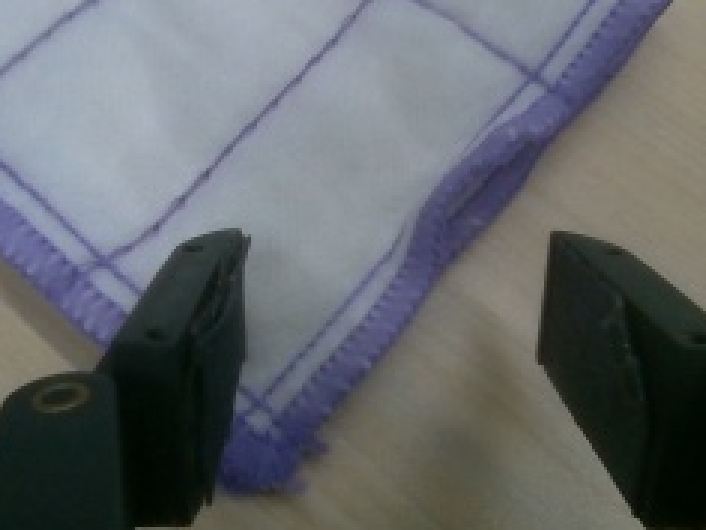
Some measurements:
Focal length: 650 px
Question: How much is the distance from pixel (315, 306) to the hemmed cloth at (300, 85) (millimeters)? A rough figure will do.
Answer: Estimated: 47 mm.

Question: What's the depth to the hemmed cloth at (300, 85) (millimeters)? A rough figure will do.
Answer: It's roughly 133 mm from the lens.

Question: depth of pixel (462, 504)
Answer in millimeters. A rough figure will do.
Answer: The camera is 111 mm from pixel (462, 504).

